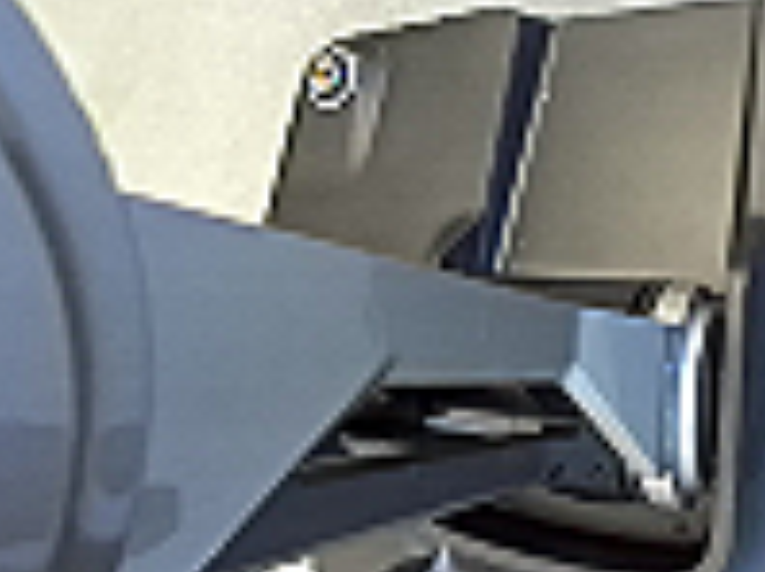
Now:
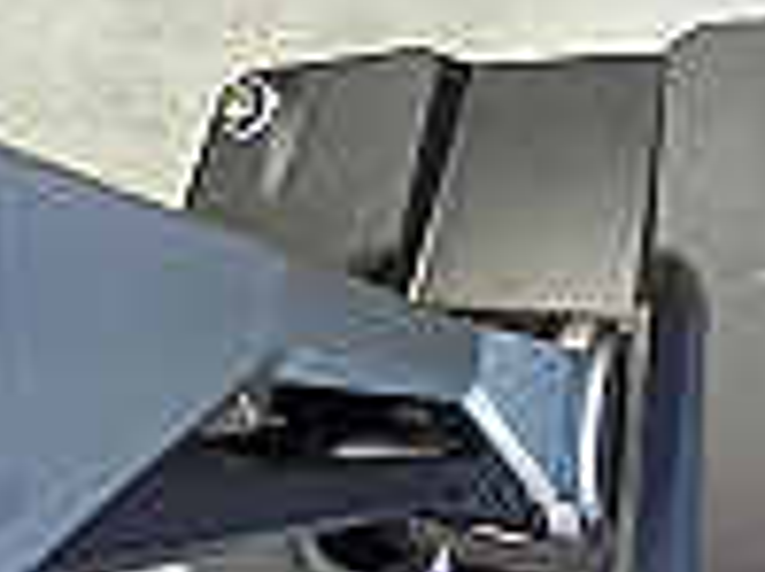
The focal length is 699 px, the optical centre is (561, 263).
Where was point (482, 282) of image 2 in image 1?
[570, 247]
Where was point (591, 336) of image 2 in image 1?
[684, 307]
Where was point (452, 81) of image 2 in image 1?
[535, 38]
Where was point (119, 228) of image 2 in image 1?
[235, 242]
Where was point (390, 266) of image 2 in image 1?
[475, 235]
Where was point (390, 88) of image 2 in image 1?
[471, 52]
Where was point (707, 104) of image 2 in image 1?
out of view
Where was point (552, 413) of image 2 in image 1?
[648, 390]
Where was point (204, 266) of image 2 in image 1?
[315, 272]
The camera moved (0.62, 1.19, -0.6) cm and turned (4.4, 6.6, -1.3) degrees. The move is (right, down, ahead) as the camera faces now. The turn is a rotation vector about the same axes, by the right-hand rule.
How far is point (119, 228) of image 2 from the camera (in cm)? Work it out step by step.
Same point in image 1: (235, 242)
Lens distortion: small
Corrected for the turn = (235, 242) rotated by (-4.4, -6.6, 1.3) degrees = (131, 287)
Parallax in y = 287 - 228 = 59 px
Pixels from centre = 287 - 263 = 24 px
Depth = (focal length * move down - pixels from centre * move ahead) / parallax = (699 * 1.19 - 24 * (-0.6)) / 59 = (831.81 - (-14.4)) / 59 = 846.21 / 59 = 14.3 cm
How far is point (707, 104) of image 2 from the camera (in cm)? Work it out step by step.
Same point in image 1: out of view, so can't triangulate
Estimated depth: about 47.7 cm
